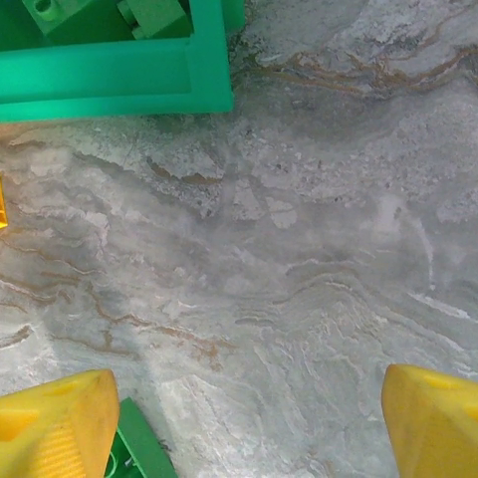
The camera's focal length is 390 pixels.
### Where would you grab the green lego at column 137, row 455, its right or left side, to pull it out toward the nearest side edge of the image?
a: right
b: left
b

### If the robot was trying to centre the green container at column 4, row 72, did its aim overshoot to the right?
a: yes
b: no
a

